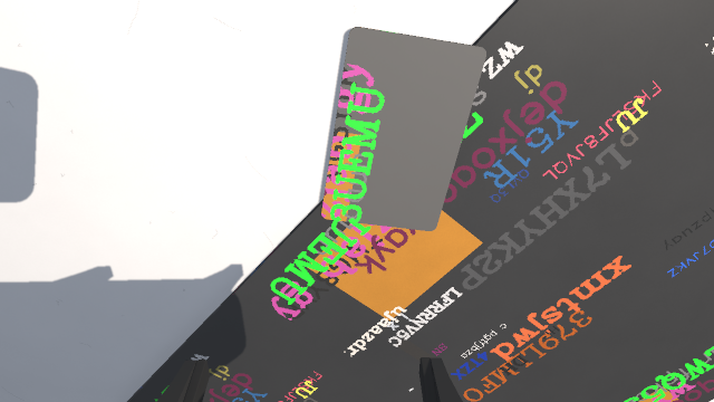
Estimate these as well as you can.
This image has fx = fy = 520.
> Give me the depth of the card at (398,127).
Approx. 215 mm.
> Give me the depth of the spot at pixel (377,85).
Approx. 206 mm.
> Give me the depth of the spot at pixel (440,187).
Approx. 230 mm.
